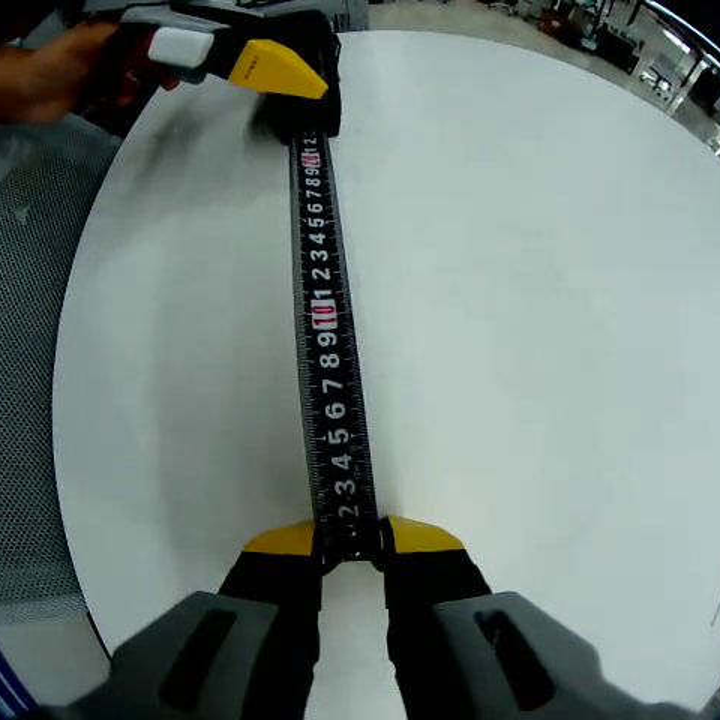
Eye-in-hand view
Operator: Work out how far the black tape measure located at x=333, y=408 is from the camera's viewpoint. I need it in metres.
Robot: 0.113 metres.
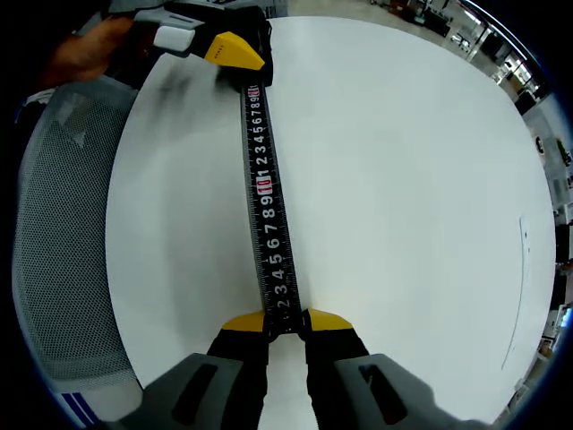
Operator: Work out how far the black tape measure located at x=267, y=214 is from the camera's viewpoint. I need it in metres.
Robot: 0.116 metres.
